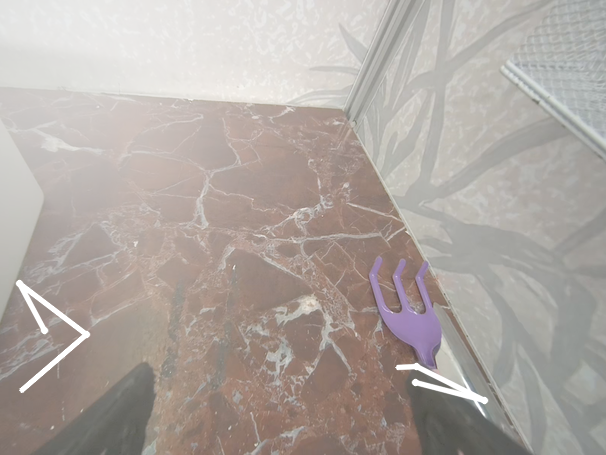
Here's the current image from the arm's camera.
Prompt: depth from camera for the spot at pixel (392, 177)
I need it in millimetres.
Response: 479 millimeters

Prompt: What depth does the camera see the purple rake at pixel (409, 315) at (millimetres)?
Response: 291 millimeters

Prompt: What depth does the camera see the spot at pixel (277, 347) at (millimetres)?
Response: 239 millimeters

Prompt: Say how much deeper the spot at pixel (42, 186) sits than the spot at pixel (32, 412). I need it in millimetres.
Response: 82 millimeters

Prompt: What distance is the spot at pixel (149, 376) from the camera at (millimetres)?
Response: 85 millimeters

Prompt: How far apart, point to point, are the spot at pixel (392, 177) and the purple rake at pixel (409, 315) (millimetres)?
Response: 259 millimeters

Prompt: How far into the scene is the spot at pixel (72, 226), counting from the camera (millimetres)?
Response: 233 millimeters

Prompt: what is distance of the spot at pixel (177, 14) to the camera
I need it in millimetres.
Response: 337 millimeters

